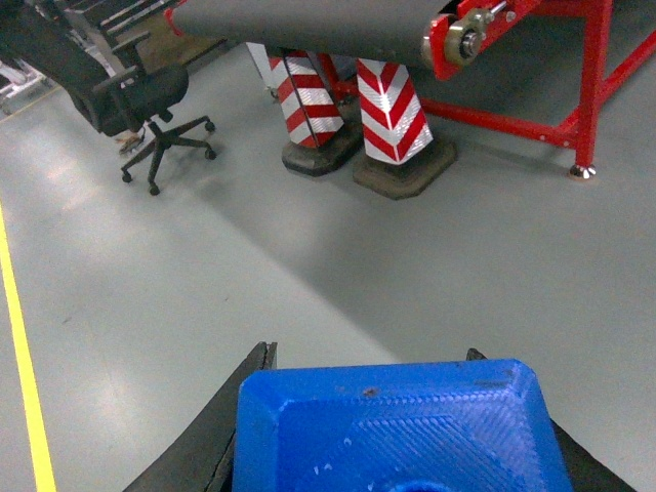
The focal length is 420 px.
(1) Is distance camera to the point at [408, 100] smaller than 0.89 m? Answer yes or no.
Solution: no
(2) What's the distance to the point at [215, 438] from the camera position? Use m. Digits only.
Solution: 0.07
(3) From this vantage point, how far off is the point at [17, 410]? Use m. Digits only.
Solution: 1.56
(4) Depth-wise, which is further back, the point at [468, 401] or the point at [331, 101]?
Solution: point at [331, 101]
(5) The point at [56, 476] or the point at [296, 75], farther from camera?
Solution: point at [296, 75]
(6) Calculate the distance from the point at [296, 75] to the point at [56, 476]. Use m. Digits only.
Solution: 1.67
